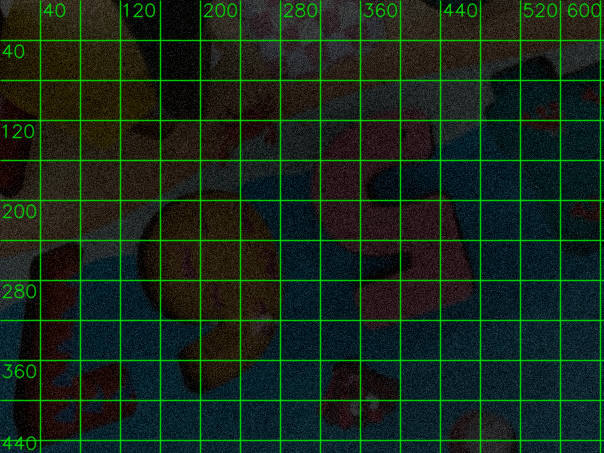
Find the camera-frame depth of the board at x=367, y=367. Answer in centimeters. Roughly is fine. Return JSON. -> {"value_cm": 11}
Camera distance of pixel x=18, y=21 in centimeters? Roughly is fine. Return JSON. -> {"value_cm": 11}
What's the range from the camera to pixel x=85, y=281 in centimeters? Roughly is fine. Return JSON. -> {"value_cm": 13}
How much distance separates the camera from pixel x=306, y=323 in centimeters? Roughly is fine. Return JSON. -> {"value_cm": 12}
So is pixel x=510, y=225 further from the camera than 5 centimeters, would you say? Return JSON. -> {"value": true}
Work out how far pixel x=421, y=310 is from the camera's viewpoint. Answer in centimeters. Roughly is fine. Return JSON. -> {"value_cm": 11}
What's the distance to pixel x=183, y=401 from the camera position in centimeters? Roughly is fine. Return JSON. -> {"value_cm": 12}
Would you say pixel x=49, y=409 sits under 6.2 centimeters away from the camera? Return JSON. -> {"value": false}
